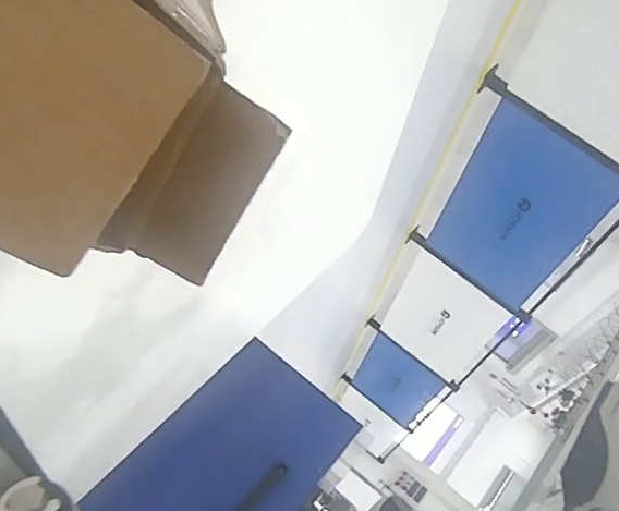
(1) How much more depth does the surface at [434, 314] have than the surface at [456, 35]? [meters] No need to be exact. Number only.
Solution: 2.3
(2) How much more depth does the surface at [608, 365] have than the surface at [432, 130]? [meters] No need to be exact. Number only.
Solution: 2.5
(3) How much more depth does the surface at [308, 445] have than the surface at [72, 361]? [meters] No need to be exact. Number only.
Solution: 0.4
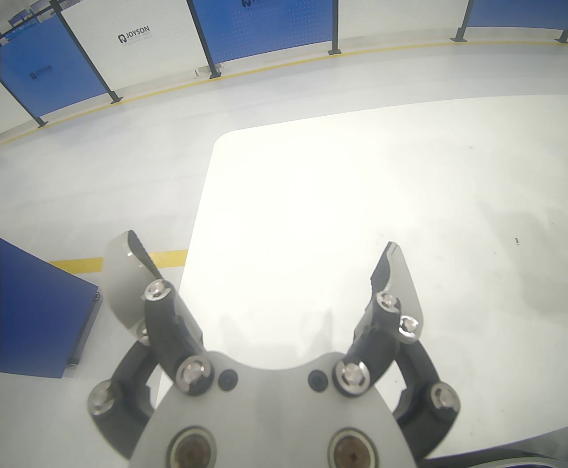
(4) How much more depth does the surface at [65, 324] have than the surface at [469, 353]? [meters] No need to be exact. Number only.
Solution: 0.7
(5) How much more depth does the surface at [327, 27] have than the surface at [208, 268]? [meters] No need to be exact. Number only.
Solution: 2.0
